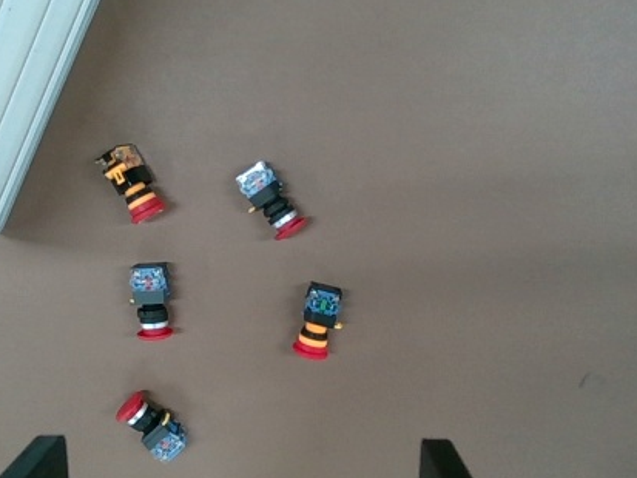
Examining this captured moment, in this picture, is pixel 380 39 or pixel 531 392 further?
pixel 531 392

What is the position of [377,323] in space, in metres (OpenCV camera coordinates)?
(0.062, 0.091, 0.650)

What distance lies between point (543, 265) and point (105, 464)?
1.755ft

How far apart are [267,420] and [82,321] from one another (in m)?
0.232

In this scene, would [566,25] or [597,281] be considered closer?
[566,25]

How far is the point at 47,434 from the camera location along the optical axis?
0.656 m

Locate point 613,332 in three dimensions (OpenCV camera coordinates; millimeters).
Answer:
(318, 101, 665)

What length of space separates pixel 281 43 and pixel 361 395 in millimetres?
383

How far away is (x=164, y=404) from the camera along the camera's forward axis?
656 millimetres

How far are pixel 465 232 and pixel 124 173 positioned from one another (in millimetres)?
353

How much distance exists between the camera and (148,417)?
2.094 ft

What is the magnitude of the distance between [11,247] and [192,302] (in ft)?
0.660

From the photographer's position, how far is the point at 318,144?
2.008ft

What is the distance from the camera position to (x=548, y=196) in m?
0.634

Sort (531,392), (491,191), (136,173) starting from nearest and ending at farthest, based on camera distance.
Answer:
1. (136,173)
2. (491,191)
3. (531,392)

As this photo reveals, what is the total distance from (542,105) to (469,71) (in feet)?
0.269

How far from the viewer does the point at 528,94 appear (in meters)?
0.614

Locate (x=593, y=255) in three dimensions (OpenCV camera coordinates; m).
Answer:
(0.289, 0.017, 0.648)

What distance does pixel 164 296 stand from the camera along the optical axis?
617mm

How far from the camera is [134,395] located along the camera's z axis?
0.650 meters

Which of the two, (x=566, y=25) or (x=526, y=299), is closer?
(x=566, y=25)

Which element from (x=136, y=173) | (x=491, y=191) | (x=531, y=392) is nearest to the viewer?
(x=136, y=173)

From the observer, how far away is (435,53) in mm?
602
